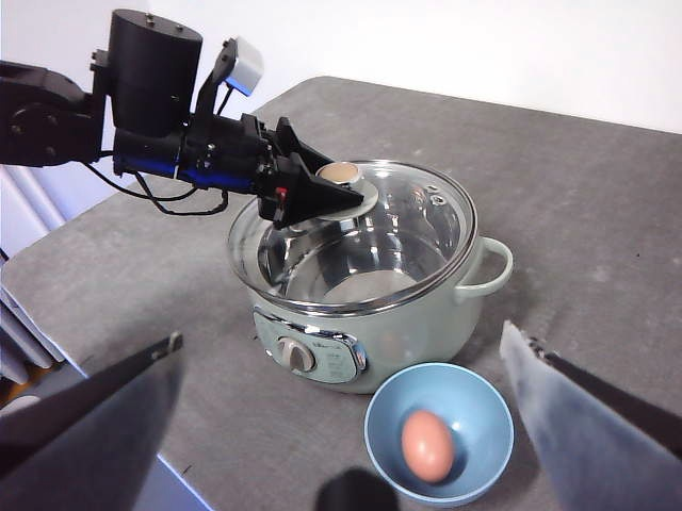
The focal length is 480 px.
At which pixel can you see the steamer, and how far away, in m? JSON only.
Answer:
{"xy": [426, 329], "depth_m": 0.421}

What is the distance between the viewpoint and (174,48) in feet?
1.113

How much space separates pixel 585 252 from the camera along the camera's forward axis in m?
0.579

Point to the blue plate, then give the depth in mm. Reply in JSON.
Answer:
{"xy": [469, 388], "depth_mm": 426}

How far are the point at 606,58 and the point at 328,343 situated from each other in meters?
0.635

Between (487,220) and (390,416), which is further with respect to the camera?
(487,220)

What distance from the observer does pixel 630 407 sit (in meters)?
0.093

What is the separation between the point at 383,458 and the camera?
0.395 metres

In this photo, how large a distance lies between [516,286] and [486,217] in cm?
13.2

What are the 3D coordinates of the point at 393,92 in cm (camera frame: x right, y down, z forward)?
(9.1, -33.3, 98.8)

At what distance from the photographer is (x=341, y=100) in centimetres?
99.5

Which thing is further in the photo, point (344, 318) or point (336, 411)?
point (336, 411)

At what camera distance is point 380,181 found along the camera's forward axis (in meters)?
0.533

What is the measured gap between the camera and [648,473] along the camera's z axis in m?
0.081

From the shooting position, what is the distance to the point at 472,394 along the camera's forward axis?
42.5 cm

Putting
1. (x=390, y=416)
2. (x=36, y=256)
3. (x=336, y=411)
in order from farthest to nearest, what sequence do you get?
1. (x=36, y=256)
2. (x=336, y=411)
3. (x=390, y=416)

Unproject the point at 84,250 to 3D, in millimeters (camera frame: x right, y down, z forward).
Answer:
(-405, -5, 739)

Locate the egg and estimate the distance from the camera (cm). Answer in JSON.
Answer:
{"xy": [428, 444], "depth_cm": 39.8}

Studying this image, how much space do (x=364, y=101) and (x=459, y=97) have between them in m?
0.187

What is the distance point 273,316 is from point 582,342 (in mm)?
313
